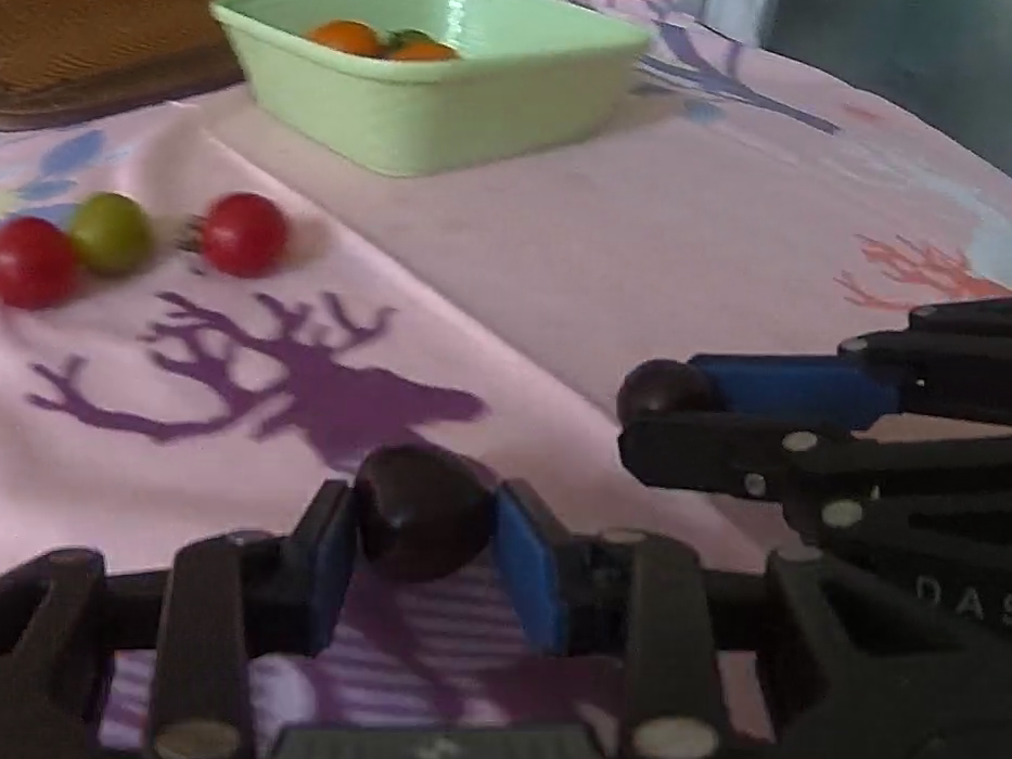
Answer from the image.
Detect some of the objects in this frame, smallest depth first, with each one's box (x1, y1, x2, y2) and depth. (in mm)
green cherry tomato: [68, 192, 155, 276]; 237 mm
red cherry tomato: [197, 193, 290, 278]; 242 mm
orange cherry tomato: [307, 20, 383, 57]; 387 mm

